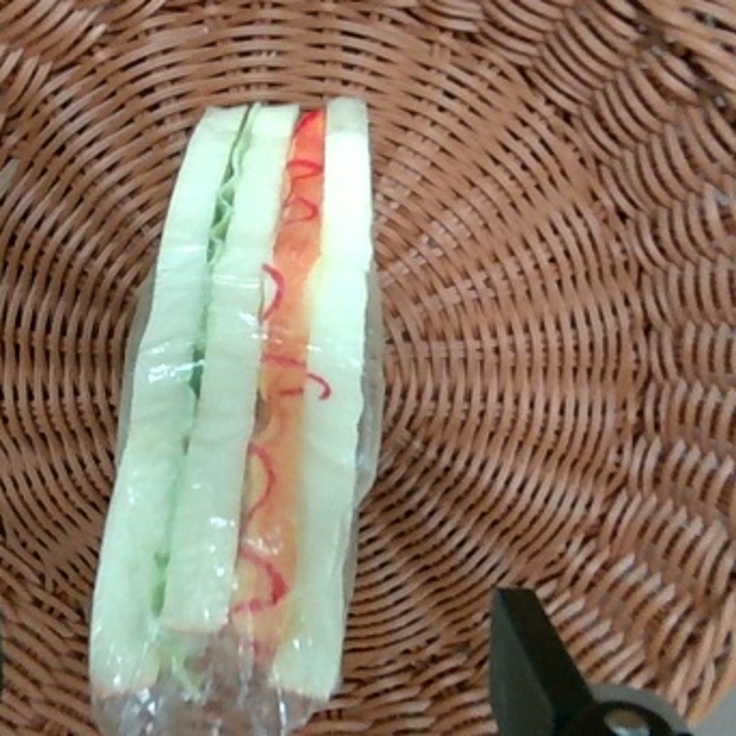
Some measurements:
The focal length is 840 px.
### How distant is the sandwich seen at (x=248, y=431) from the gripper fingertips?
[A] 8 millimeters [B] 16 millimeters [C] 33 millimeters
C

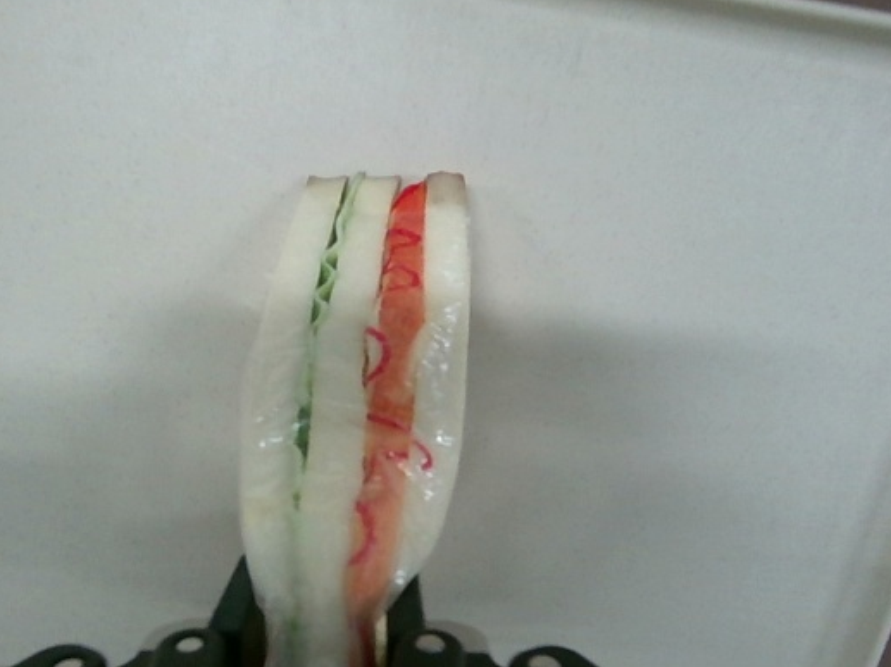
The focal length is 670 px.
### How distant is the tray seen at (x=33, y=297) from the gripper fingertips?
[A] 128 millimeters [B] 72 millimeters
A

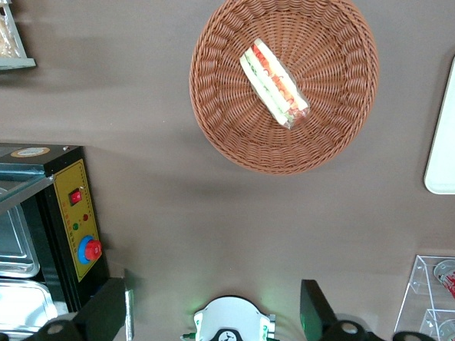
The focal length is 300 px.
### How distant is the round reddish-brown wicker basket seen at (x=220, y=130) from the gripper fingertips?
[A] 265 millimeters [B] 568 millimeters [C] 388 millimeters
C

